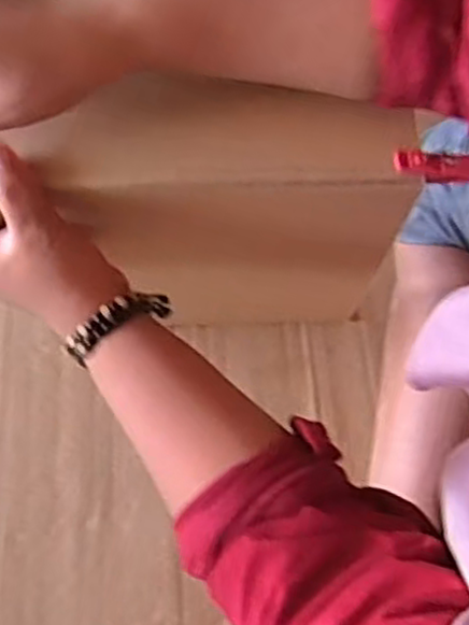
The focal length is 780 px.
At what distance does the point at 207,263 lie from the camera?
544mm

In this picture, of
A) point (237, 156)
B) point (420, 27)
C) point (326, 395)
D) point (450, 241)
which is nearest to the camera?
point (420, 27)

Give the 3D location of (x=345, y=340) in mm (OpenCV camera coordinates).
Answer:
(98, 23, 696)

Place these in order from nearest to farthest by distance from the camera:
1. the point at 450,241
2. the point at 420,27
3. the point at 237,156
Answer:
the point at 420,27 → the point at 237,156 → the point at 450,241

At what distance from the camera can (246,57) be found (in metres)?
0.402

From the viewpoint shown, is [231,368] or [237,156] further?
[231,368]

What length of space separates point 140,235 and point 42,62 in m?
0.141

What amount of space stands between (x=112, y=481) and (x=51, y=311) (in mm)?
251

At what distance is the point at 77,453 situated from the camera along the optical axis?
654mm

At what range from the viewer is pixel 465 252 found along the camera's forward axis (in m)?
0.600

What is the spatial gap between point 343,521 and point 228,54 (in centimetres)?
24.0

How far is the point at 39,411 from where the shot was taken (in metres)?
0.665

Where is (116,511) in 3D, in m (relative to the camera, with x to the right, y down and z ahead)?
(-0.095, 0.158, 0.640)

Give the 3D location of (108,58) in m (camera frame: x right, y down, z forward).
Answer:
(-0.065, -0.130, 0.386)

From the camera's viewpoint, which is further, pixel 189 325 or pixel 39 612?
pixel 189 325

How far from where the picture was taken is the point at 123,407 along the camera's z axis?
422 millimetres

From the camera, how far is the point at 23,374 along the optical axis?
67.8 cm

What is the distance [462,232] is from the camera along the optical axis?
23.72 inches

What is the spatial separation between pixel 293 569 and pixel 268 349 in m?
0.341

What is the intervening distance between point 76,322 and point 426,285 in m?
0.285

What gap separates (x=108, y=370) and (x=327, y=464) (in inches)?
4.95

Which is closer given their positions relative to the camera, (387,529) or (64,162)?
(387,529)

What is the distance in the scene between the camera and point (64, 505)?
0.639 meters
